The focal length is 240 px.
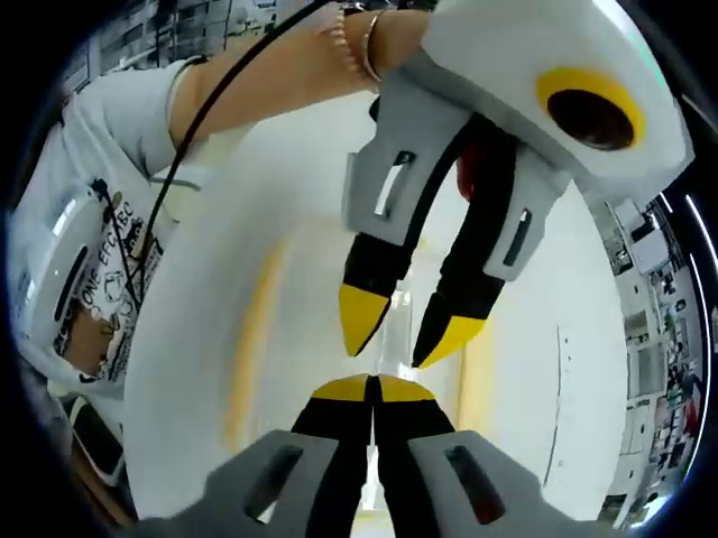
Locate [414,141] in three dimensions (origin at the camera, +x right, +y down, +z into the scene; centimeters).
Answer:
(1.3, -4.2, 6.6)

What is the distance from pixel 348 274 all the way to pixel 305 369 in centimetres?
12.7

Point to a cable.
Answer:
(199,120)

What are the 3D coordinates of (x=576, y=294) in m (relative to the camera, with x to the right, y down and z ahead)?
(0.437, 0.044, 0.368)

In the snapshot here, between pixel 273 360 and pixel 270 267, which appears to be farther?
pixel 270 267

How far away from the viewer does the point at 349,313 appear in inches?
3.88

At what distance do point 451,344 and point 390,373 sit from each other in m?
0.108

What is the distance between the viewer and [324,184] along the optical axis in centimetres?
26.5

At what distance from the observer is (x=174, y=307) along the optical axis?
0.158m

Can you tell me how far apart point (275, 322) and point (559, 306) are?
1.439ft

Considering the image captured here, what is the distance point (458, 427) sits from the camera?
0.193 metres

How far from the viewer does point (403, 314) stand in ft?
0.746

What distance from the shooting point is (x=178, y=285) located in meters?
0.167

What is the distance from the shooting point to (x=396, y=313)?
0.740 feet

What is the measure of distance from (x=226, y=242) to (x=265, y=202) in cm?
6.3

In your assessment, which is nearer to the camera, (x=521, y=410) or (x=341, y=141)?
(x=521, y=410)

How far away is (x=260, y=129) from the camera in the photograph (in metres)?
0.279

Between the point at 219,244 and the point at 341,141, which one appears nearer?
the point at 219,244

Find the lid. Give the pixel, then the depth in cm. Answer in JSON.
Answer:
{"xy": [325, 280], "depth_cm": 21.7}
